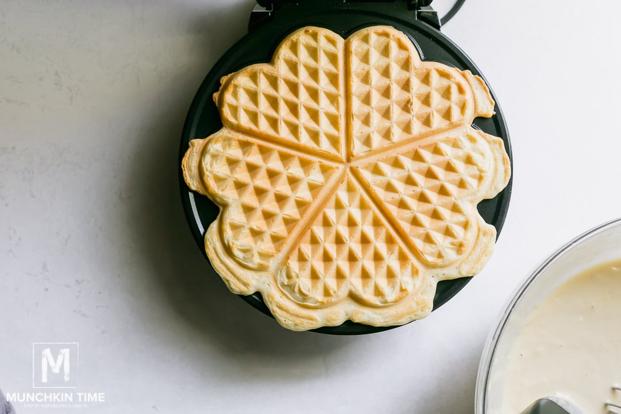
1. is the waffle @ (348, 177) thinner than 400mm across
[A] No [B] Yes
B
2. The waffle @ (348, 177) is how far from the camera?
[A] 312mm [B] 456mm [C] 668mm [D] 213mm
B
